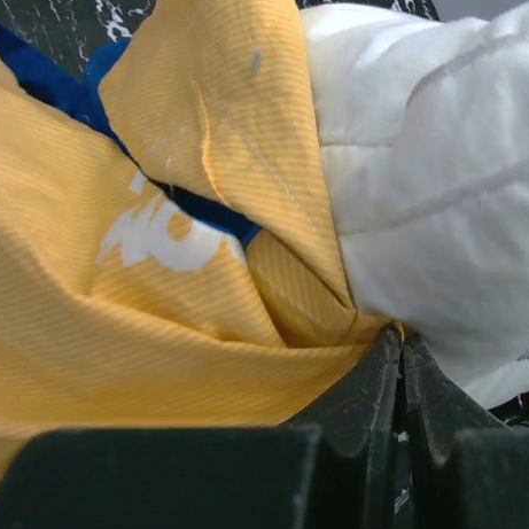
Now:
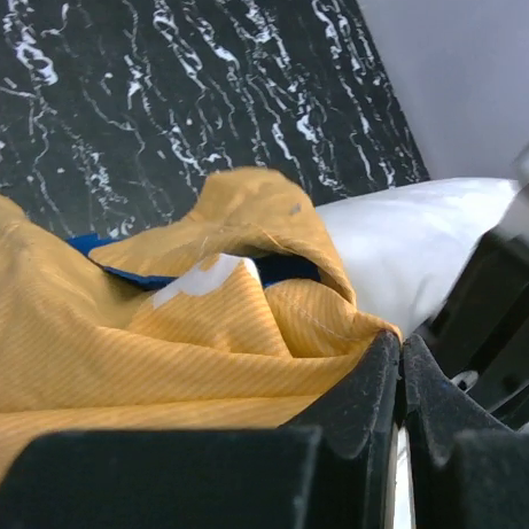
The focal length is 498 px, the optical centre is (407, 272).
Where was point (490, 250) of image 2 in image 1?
moved
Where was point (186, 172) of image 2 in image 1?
hidden
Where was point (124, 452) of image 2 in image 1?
on the gripper
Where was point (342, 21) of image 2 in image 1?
out of view
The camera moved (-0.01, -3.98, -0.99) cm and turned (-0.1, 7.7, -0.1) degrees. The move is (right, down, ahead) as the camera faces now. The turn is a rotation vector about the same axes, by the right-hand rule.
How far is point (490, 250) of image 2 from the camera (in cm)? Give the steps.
Match in image 1: it moved, so can't triangulate
Depth ≈ 22.3 cm
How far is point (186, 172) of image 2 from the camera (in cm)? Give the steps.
Match in image 1: hidden, so can't triangulate
Depth ≈ 56.6 cm
